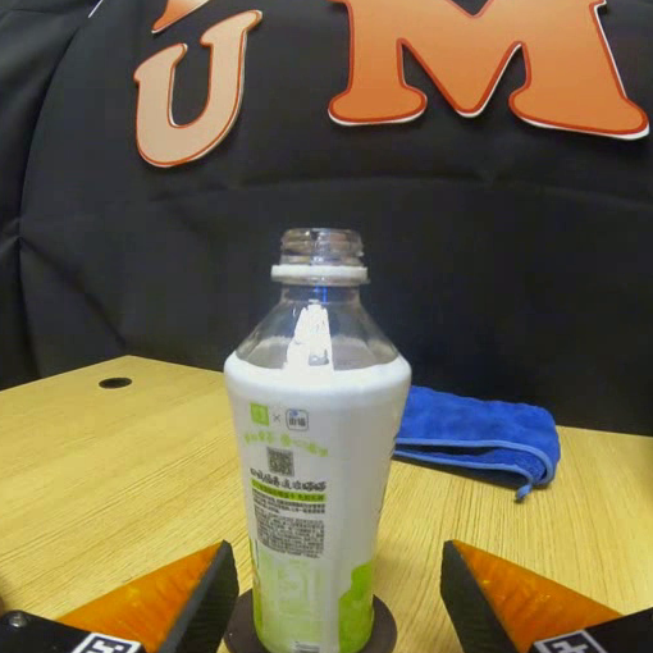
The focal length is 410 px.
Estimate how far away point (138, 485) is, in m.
0.30
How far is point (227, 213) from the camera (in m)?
0.48
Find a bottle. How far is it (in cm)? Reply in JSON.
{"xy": [315, 442], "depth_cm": 10.3}
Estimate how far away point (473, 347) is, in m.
0.42
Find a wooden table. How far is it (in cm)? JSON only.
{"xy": [74, 466], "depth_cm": 32.1}
